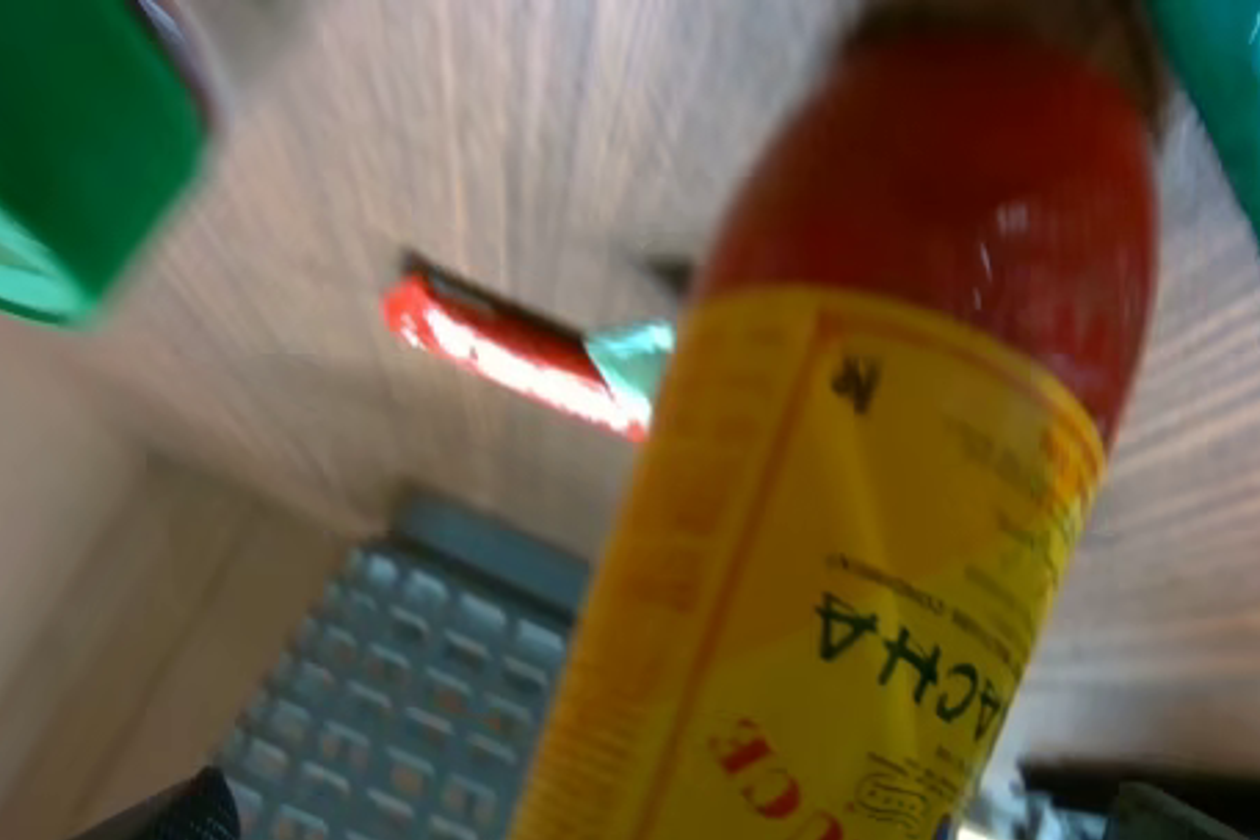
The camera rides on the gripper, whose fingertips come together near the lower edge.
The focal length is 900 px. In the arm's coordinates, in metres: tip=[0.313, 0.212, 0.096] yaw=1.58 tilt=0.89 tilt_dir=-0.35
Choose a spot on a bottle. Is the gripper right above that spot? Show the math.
Bottle: pixel (893, 388)
Going straight down, the gripper lands at: (666, 824)
Gap right in the image ≈ 0.004 m
Gap up in the image ≈ 0.015 m
Image right, in the arm's axes = (cos(yaw), sin(yaw)) = (cos(1.58), sin(1.58)) = (-0.009, 1.000)
Image up, in the arm's axes = (-sin(yaw), cos(yaw)) = (-1.000, -0.009)
Move = gap right · image right + gap up · image up = 0.004 · (-0.009, 1.000) + 0.015 · (-1.000, -0.009) = (-0.015, 0.004) m
Goal = tip + move = (0.313, 0.212) + (-0.015, 0.004) = (0.298, 0.216) m
Distance to move = √((-0.015)² + 0.004²) = 0.016 m
Lined up (within 0.02 m)? 0.016 < 0.02, so yes
